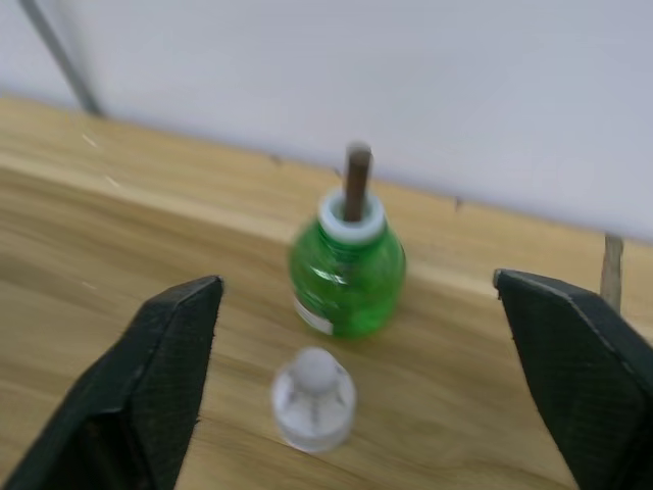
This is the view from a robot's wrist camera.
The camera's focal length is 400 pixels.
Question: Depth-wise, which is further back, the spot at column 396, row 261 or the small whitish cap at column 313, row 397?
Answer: The spot at column 396, row 261 sits farther back.

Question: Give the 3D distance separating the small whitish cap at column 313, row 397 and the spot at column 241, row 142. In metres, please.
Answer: Roughly 0.177 metres in a straight line.

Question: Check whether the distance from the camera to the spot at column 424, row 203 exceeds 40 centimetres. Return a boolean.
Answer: false

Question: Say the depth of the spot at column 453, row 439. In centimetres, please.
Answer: Approximately 13.8 centimetres.

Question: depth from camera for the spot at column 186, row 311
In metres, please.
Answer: Somewhere near 0.076 metres.

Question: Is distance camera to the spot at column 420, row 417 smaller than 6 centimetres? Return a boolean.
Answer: false

